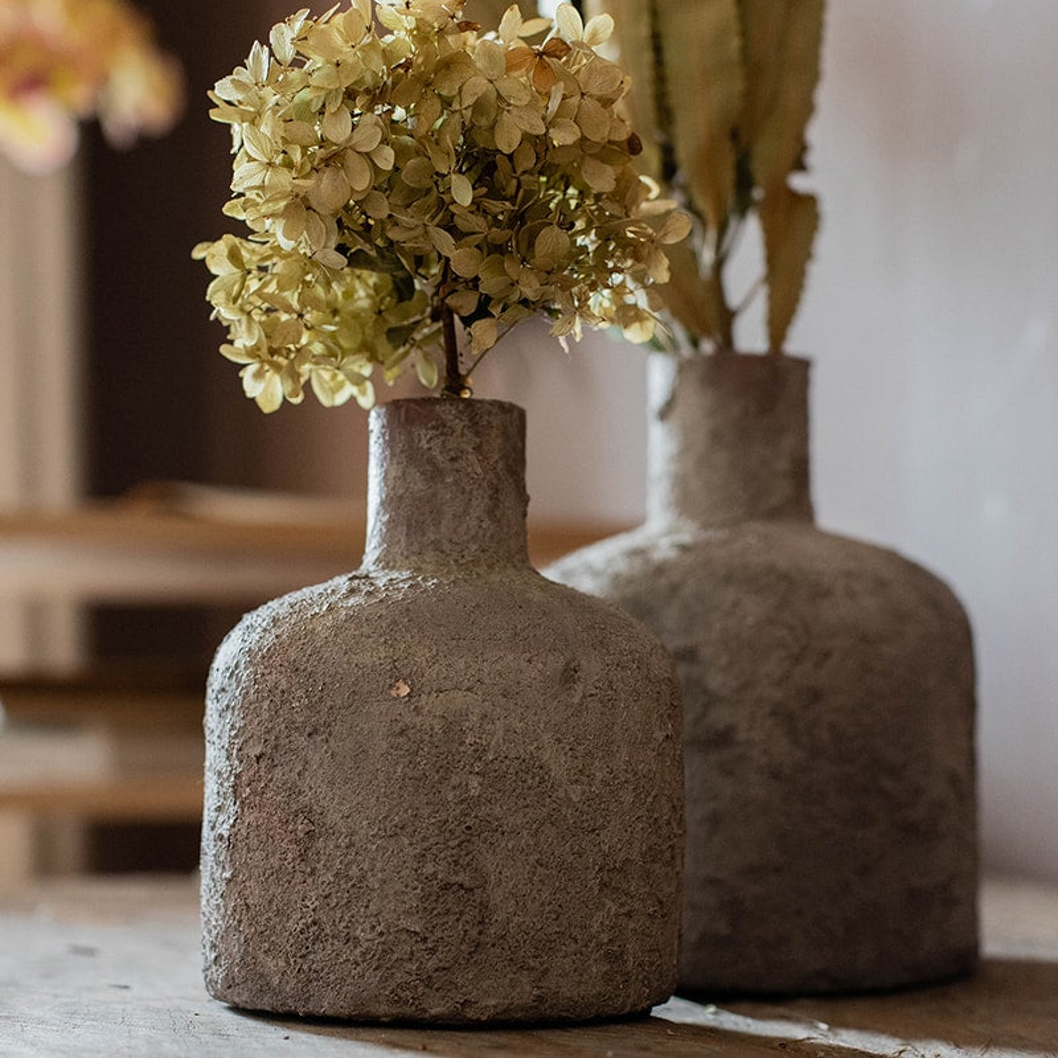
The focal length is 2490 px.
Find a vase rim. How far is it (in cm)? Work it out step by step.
Position in the image: (448, 402)
Opposite edges: (374, 405), (524, 409)
Size in the image = √((524 - 374)² + (409 - 405)²) = 150 px
Actual size ≈ 4.5 cm
Distance from the camera = focal length × actual size / size in the image = 2490 × 4.5 / 150 = 74.7 cm
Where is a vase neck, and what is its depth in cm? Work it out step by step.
Position in the image: (728, 439)
Opposite edges: (720, 353), (735, 523)
Size in the image = √((735 - 720)² + (523 - 353)²) = 171 px
Actual size ≈ 5.9 cm
Distance from the camera = focal length × actual size / size in the image = 2490 × 5.9 / 171 = 85.9 cm
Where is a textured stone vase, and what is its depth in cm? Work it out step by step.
Position in the image: (796, 702)
Opposite edges: (701, 359), (870, 988)
Size in the image = √((870 - 701)² + (988 - 359)²) = 651 px
Actual size ≈ 21.8 cm
Distance from the camera = focal length × actual size / size in the image = 2490 × 21.8 / 651 = 83.4 cm
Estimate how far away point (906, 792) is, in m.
0.835
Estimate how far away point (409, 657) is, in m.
0.715
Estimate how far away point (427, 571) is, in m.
0.746
